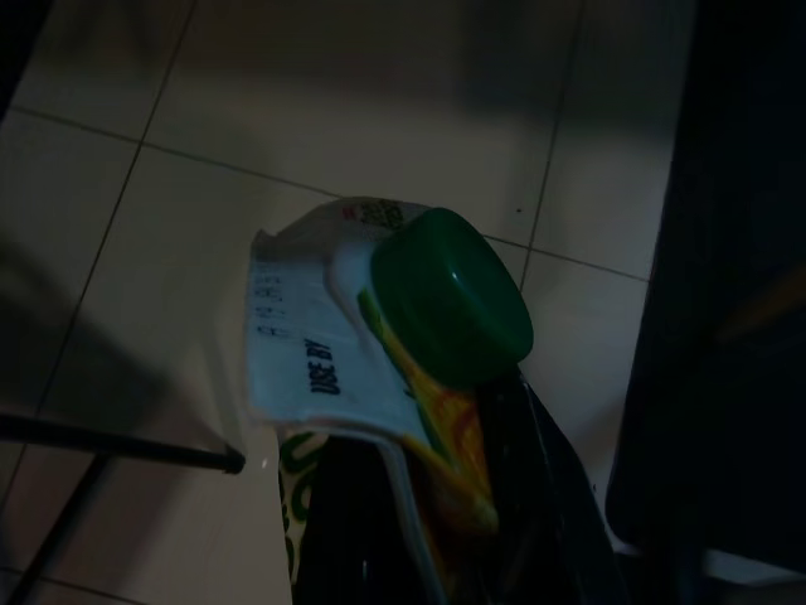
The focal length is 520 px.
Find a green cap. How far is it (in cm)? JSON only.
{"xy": [450, 296], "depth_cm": 6.6}
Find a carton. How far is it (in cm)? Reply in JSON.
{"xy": [379, 380], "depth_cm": 6.3}
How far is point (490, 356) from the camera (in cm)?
6.9
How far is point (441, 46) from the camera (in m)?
0.812
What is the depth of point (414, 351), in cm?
6.9
